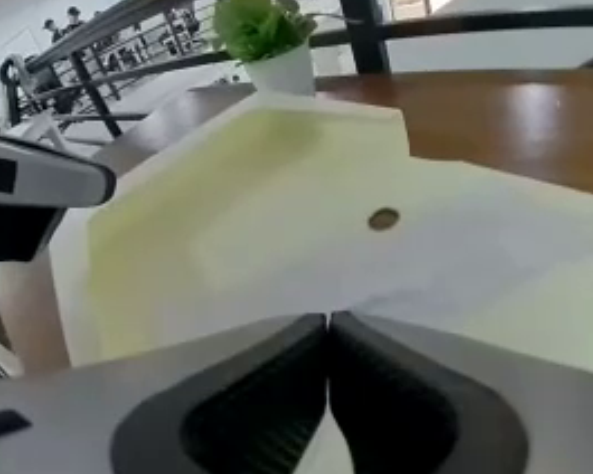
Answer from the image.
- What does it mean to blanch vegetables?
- Boil briefly, then cool in ice water
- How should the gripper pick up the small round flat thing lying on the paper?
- Pinch it gently by its edges
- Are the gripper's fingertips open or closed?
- The fingertips are closed, touching each other.
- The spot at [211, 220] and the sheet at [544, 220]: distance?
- Just about 29.2 cm.
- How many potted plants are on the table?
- Just one
